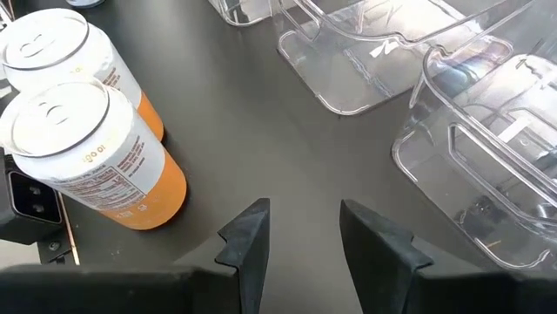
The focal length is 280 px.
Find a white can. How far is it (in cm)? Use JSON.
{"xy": [82, 143], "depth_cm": 14.4}
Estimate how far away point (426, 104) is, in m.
0.193
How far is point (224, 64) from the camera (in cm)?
33.6
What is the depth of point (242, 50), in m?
0.346
